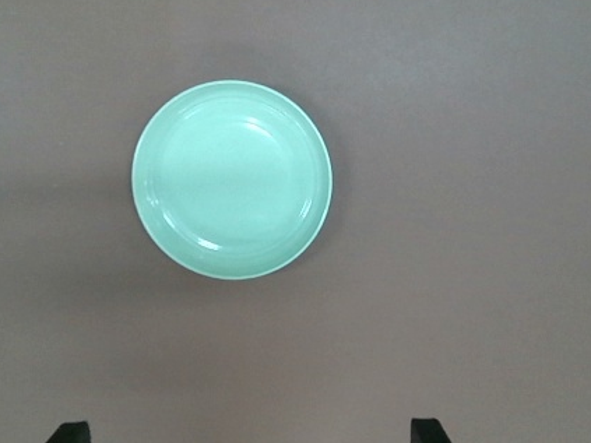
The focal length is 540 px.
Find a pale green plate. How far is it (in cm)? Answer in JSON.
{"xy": [231, 180], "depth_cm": 55.6}
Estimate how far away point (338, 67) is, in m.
0.531
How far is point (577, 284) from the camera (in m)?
0.578
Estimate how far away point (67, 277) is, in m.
0.587
